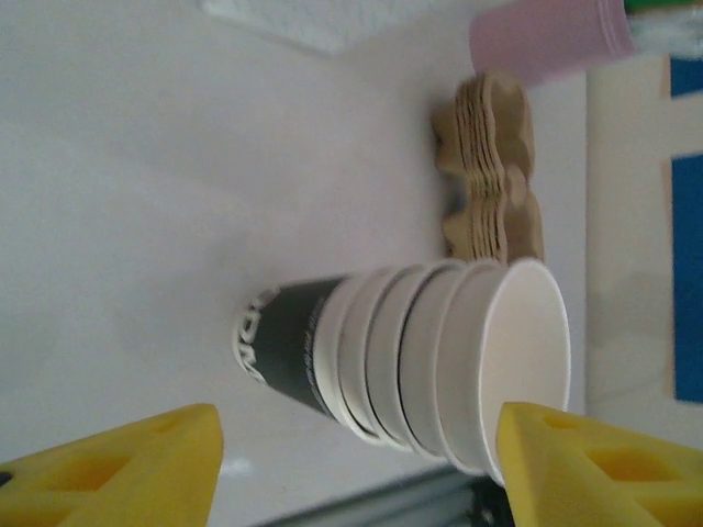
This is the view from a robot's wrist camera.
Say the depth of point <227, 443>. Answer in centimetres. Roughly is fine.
27 cm
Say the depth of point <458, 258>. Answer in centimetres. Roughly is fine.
44 cm
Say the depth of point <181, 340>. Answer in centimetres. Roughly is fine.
25 cm
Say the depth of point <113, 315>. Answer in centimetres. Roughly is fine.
22 cm
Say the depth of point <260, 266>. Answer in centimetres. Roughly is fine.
29 cm
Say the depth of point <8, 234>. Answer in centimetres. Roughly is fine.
19 cm
